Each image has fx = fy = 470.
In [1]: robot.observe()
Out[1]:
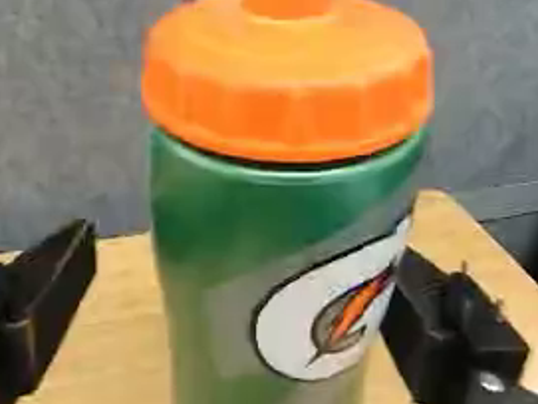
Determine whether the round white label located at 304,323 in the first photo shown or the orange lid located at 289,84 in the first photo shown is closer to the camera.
the orange lid
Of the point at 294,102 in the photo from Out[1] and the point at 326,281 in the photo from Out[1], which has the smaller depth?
the point at 294,102 in the photo from Out[1]
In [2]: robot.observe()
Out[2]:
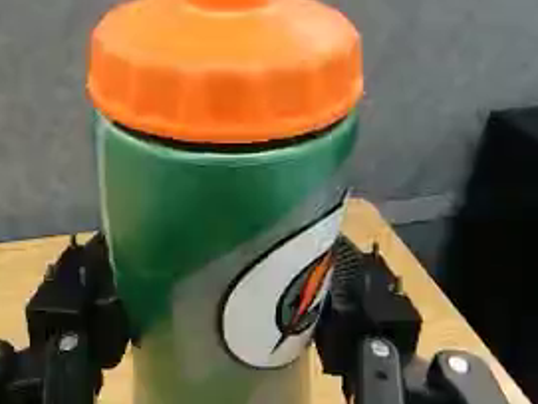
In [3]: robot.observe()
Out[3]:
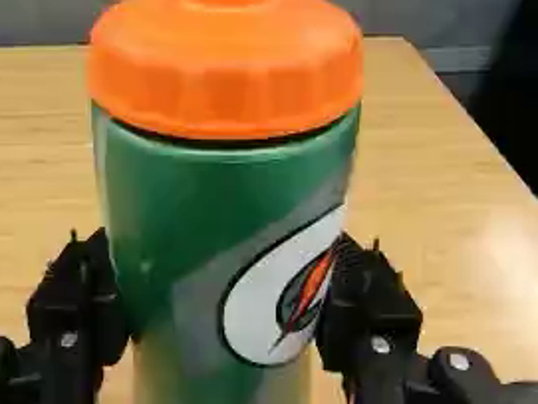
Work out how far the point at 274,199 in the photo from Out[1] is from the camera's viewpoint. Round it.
10 centimetres
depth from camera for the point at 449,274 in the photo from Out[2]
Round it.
79 centimetres
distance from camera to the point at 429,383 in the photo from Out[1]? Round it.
14 centimetres
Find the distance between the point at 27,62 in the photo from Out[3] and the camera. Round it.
52 centimetres
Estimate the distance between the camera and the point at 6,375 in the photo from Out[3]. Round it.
12 centimetres
